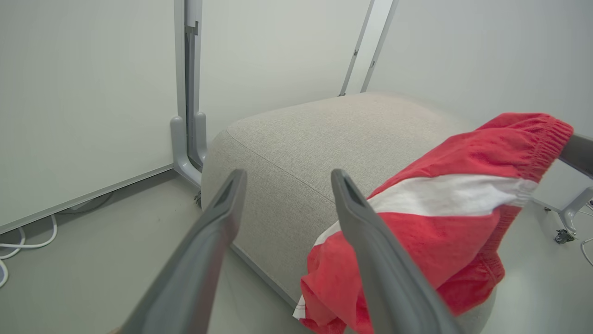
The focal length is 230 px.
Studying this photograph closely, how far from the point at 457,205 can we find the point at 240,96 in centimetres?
81.2

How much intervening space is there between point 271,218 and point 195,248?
33.5 centimetres

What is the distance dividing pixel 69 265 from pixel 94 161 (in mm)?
246

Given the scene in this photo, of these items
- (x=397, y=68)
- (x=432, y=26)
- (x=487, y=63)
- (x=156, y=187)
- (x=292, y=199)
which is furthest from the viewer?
(x=397, y=68)

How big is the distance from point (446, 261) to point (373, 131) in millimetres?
410

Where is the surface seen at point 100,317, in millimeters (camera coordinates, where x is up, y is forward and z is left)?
(-310, 421, 390)

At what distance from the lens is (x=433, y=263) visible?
6.24 inches

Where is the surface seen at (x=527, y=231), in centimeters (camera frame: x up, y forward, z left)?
(-30.8, 95.1, -101.4)

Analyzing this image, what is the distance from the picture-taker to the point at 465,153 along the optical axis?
0.17 metres

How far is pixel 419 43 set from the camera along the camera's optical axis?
3.886 feet

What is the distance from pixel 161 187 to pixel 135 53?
423mm

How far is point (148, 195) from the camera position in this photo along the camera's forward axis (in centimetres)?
71.4

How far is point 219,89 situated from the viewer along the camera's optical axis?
2.494 feet

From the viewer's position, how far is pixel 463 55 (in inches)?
42.31

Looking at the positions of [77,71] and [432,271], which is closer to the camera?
[432,271]

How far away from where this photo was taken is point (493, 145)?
6.46 inches

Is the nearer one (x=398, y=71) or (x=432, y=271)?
(x=432, y=271)

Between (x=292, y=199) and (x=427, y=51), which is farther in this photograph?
(x=427, y=51)

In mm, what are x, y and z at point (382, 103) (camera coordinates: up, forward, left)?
(205, 806, -306)

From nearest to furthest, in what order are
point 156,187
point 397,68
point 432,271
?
1. point 432,271
2. point 156,187
3. point 397,68

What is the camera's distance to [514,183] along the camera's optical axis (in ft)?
0.50

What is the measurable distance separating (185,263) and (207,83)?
2.470 feet

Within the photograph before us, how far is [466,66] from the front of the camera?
42.40 inches
